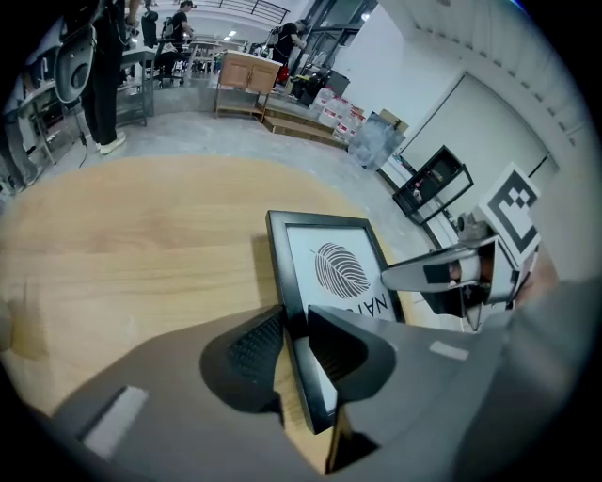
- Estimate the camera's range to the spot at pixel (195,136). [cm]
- 91.3 cm
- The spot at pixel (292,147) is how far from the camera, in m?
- 1.394 m
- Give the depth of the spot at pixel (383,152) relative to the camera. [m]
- 1.894 m
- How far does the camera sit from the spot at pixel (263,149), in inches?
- 45.4 in
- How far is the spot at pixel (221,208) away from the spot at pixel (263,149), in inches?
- 51.2 in
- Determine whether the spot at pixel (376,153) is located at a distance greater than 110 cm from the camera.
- Yes
